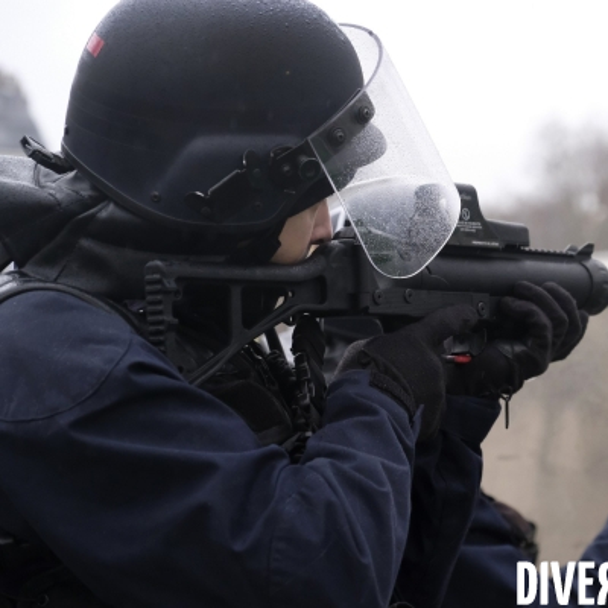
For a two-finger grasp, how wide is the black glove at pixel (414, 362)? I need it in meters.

0.10 m

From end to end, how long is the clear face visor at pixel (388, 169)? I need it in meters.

0.30 m

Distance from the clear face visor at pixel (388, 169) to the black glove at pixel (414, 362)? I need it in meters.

0.24 m

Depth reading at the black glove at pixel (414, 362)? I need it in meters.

1.95 m

